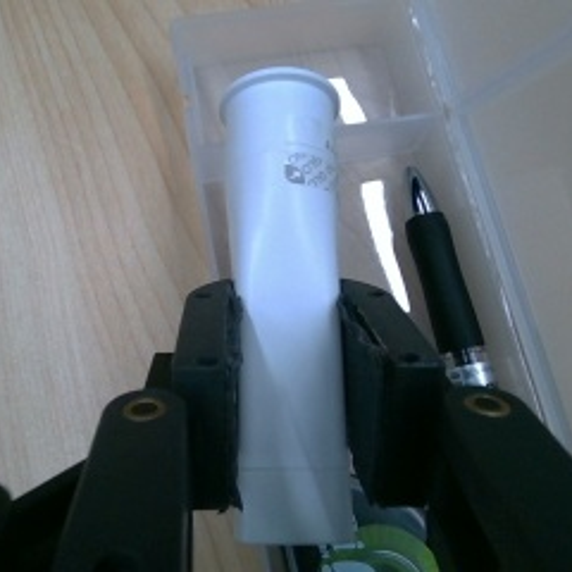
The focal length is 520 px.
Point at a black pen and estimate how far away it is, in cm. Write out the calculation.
Pixel: (427, 229)
Edges: (422, 284), (461, 273)
Size in the image = sqrt((461 - 422)^2 + (284 - 273)^2) = 41 px
Actual size ≈ 1.0 cm
Depth = focal length * actual size / size in the image = 520 * 1.0 / 41 = 12.7 cm
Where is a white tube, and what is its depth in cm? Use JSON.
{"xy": [280, 101], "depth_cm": 8.3}
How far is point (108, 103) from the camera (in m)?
0.163
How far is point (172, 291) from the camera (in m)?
0.148
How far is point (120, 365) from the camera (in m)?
0.142
